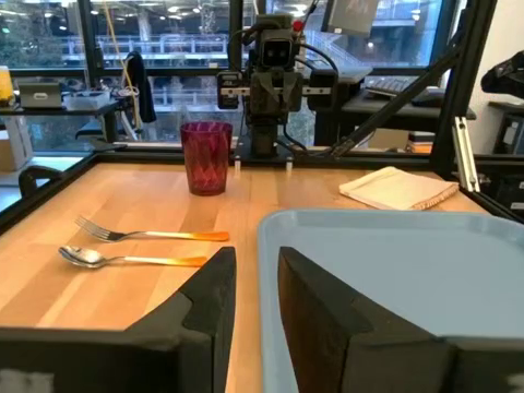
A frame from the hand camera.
Let's figure out how wide the cup @ x=205, y=135 is. [cm]
=> 7.4
How long is the cup @ x=205, y=135, measured along its longest visible side (cm)?
=> 12.5
Say how far the cup @ x=205, y=135 is from the fork @ x=111, y=236. [cm]
=> 21.6
Which is further into the scene, the cup @ x=205, y=135 or the polished metal spoon @ x=86, y=258?
=> cup
